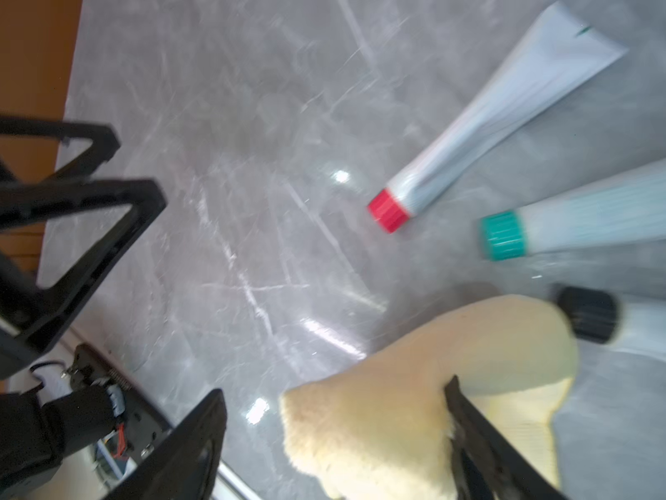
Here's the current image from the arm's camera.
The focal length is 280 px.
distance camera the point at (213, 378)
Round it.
Roughly 0.31 m from the viewpoint.

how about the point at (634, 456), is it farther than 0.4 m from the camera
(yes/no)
no

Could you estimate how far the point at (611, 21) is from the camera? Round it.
About 0.17 m.

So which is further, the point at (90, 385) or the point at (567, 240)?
The point at (90, 385), by depth.

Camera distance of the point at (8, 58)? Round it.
Roughly 0.39 m from the viewpoint.

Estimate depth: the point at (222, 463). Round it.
Roughly 0.31 m.

